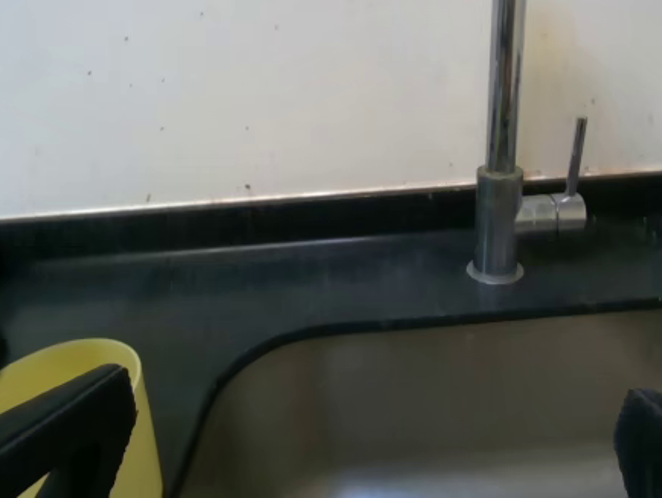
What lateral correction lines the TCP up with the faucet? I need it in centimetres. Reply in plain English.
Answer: Should be 10.7 cm right.
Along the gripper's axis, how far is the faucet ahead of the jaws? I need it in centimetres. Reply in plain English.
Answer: The faucet: 30.2 cm.
